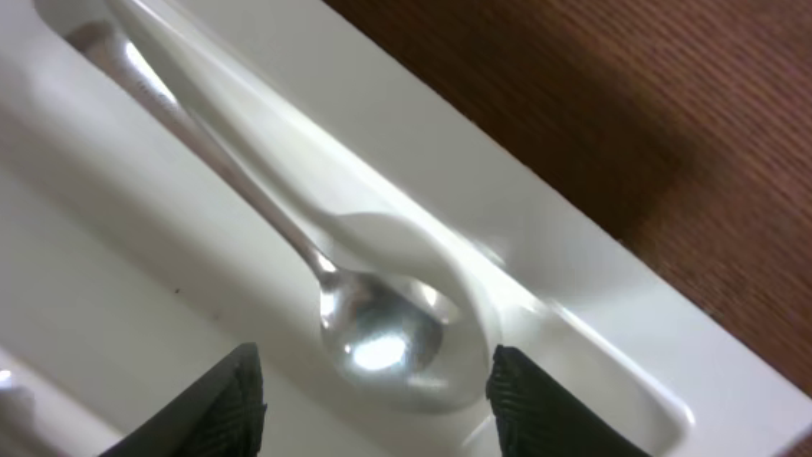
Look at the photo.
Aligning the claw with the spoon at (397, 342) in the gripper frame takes 7 millimeters right and 37 millimeters down.
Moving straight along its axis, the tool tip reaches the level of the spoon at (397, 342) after 49 millimeters.
